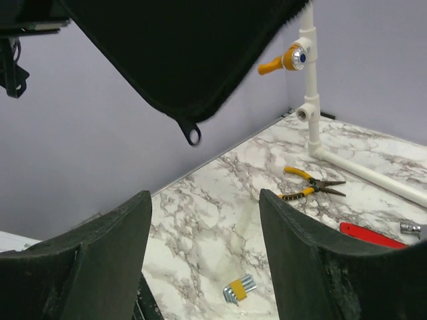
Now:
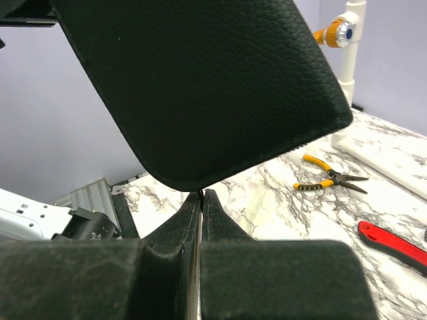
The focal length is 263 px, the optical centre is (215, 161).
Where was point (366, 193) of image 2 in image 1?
[345, 195]
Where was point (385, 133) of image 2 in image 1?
[357, 137]
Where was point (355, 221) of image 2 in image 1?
[337, 223]
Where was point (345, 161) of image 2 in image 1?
[323, 168]
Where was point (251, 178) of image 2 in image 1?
[238, 195]
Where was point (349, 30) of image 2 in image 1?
[303, 54]
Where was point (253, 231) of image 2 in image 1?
[245, 244]
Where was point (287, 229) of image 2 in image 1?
hidden
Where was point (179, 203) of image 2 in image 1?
[174, 227]
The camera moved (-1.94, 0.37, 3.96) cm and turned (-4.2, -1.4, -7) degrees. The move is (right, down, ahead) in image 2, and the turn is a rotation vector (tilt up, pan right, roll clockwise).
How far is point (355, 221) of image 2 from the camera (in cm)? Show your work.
Same point in image 1: (337, 223)
Lens distortion: small
Without the rotation = (337, 223) rotated by (4.2, 1.4, 7) degrees = (335, 218)
Shift in x = 335 - 355 = -20 px
Pixels from centre = 335 - 215 = 120 px
Depth = (focal length × move right - pixels from centre × move ahead) / shift = (263 × (-1.94) - 120 × 3.96) / (-20) = (-510.22 - 475.2) / (-20) = -985.42 / (-20) = 49.3 cm
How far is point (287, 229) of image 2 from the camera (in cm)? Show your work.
Same point in image 1: hidden, so can't triangulate
Estimated depth ≈ 50.6 cm
